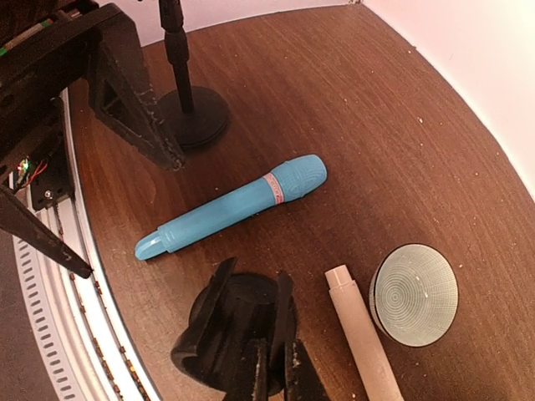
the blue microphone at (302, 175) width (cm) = 3.3
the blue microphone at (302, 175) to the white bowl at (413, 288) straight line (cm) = 18.6
